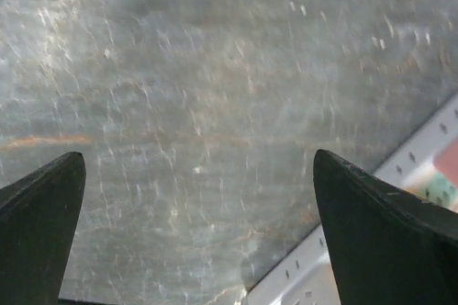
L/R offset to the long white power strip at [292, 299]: 0.073 m to the right
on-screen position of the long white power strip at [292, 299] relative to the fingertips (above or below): below
